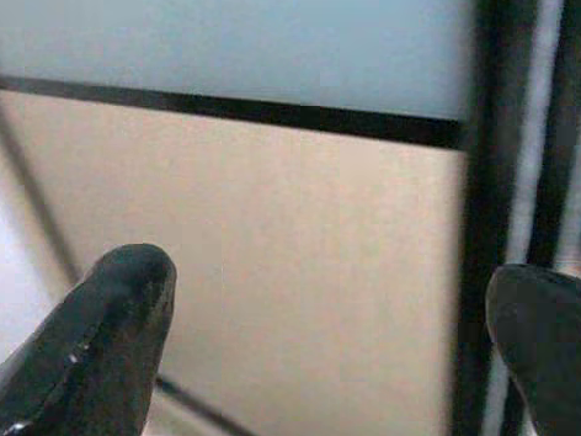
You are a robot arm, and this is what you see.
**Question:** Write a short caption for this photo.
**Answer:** Gripper facing a beige panel with black edges

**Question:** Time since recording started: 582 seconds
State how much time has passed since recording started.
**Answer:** 582 seconds

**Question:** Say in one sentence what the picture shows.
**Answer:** The picture shows a blurry close view of a black-framed surface with a beige panel and a pale blue-grey panel, with two dark gripper fingers in front.

**Question:** quick check: the point located at (277, 294) or the spot at pixel (366, 202) closer to cam?
**Answer:** The closer one is the spot at pixel (366, 202).

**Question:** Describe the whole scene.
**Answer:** Two dark gripper fingers reach in from the lower left and lower right. Behind them is a flat beige panel with a black strip along its top and a pale blue-grey panel above it. Dark and light vertical bars run down the right side, and the picture is blurry.

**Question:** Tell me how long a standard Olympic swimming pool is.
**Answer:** A standard Olympic swimming pool is 50 metres long.

